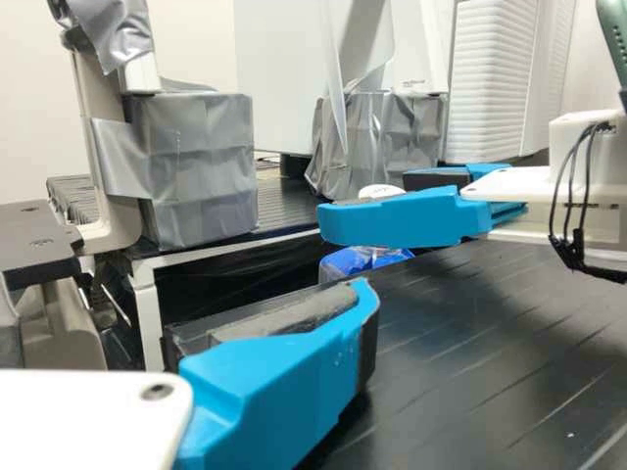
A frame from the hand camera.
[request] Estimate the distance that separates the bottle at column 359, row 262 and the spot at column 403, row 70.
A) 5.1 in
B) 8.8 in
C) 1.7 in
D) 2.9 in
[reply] B
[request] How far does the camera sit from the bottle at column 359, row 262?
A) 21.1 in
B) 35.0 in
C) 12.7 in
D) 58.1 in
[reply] C
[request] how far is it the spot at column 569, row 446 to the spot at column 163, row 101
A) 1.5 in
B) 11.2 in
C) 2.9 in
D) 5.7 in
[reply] B
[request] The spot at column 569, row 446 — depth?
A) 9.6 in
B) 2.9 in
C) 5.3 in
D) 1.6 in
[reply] C
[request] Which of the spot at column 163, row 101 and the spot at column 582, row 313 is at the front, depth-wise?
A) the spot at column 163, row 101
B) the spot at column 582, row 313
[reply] B
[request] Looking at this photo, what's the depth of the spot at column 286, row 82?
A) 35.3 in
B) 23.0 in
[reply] B
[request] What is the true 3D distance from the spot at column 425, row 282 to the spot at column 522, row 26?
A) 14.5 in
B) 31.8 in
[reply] A
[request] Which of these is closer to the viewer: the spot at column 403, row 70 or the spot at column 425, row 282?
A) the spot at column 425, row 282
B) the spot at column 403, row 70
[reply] A
